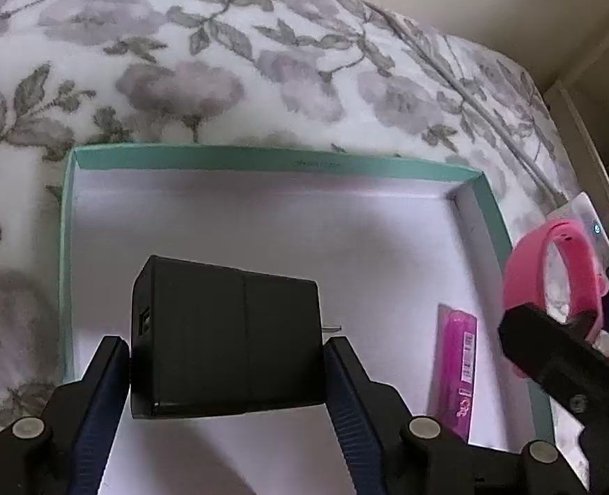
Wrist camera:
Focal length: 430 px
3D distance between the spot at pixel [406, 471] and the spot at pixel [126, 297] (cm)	12.9
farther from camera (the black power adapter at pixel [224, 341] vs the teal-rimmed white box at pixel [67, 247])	teal-rimmed white box
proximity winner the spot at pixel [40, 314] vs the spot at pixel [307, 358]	spot at pixel [307, 358]
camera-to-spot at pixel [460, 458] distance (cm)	7.2
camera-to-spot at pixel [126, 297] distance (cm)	16.1
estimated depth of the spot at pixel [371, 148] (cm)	25.7
